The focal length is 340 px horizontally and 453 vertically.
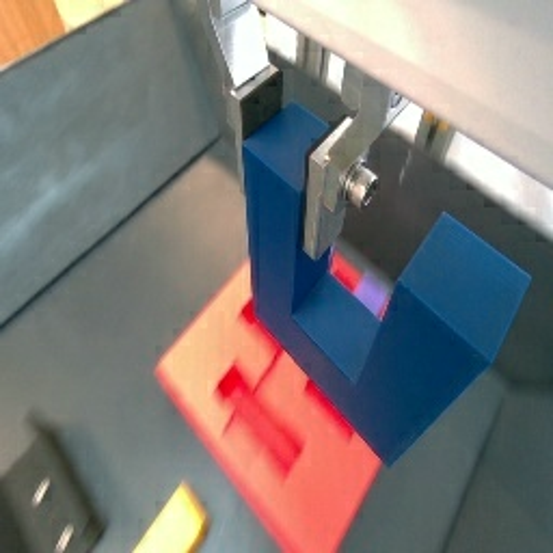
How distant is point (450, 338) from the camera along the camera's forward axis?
0.10 m

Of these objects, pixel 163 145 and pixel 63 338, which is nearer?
pixel 63 338

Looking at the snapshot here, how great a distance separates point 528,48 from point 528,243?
344mm

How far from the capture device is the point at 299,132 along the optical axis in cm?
13.4

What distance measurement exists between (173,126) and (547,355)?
0.57 metres

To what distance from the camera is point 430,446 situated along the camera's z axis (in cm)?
39.6

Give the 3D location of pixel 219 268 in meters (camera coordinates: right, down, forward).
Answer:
(-0.076, -0.008, 0.501)

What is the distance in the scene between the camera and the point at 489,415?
41.1cm

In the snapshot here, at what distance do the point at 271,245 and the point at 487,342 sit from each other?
0.300ft

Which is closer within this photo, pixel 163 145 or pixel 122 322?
pixel 122 322

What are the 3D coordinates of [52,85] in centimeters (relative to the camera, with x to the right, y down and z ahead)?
(-31.6, -20.8, 48.4)

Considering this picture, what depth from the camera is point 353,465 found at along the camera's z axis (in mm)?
335

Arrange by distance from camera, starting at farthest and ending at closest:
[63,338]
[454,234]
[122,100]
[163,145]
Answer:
[163,145] > [122,100] > [63,338] > [454,234]

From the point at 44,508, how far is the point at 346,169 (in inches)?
16.80

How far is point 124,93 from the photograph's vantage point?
53.2 centimetres

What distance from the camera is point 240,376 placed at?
15.12 inches

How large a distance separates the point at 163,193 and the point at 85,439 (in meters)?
0.30

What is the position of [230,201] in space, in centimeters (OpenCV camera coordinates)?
(-6.6, -9.2, 55.6)

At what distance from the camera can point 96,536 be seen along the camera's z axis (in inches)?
13.65

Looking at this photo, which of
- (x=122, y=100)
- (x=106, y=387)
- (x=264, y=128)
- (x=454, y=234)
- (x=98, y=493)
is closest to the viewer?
(x=454, y=234)

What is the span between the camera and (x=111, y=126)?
1.722 ft

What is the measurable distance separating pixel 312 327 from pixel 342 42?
11.6cm

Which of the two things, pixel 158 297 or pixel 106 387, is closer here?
pixel 106 387
